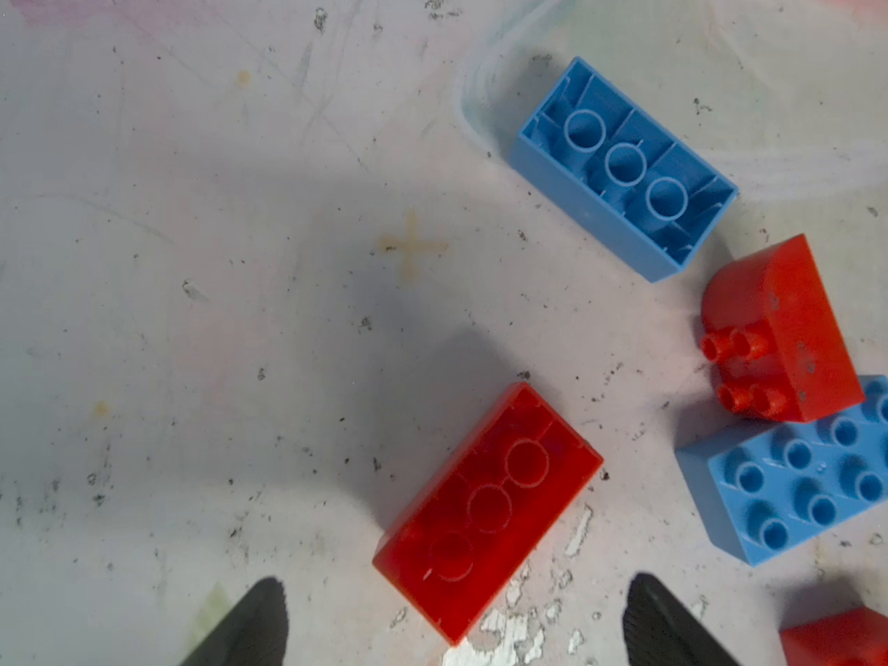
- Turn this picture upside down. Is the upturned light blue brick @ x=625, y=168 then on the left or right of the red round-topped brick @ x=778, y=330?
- right
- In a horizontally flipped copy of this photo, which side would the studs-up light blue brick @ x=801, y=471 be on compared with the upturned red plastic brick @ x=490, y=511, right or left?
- left
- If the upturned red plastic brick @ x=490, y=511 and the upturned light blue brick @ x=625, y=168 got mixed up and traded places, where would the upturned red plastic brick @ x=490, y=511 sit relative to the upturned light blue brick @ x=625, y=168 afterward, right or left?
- right
